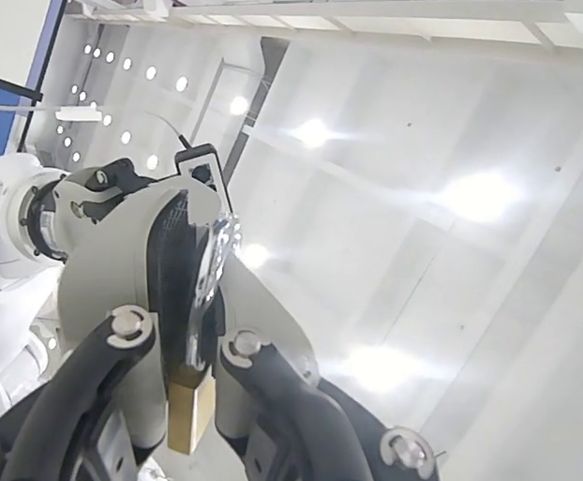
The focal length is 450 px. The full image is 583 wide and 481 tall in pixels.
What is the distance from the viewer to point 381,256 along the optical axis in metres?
7.681

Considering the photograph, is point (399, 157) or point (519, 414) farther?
point (399, 157)

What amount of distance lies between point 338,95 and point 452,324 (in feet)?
14.539

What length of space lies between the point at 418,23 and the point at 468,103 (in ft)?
4.392

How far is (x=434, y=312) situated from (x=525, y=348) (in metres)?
1.275

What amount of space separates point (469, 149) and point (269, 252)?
4.106 metres

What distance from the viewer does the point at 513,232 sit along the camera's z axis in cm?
641.6

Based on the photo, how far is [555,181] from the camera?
6111 mm

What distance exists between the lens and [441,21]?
6171 mm

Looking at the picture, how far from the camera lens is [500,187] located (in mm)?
6583

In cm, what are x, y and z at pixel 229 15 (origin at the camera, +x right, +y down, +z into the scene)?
(-130.4, -486.7, 946.9)

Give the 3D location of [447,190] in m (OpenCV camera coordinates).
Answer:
(2.236, -0.726, 7.050)

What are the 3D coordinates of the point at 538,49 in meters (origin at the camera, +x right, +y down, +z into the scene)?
(3.053, -2.381, 6.081)

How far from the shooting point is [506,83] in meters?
6.574

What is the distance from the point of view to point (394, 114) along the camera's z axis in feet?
25.341

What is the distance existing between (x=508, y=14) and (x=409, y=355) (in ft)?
15.379

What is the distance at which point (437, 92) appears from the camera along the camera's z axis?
726.9cm

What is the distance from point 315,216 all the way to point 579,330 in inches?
170.00

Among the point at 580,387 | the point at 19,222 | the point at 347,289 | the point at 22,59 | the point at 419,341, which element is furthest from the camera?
the point at 347,289

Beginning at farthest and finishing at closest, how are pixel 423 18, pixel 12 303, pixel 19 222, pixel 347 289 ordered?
pixel 347 289
pixel 423 18
pixel 12 303
pixel 19 222

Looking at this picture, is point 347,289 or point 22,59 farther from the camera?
point 347,289

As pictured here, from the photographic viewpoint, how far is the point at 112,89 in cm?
1250.9
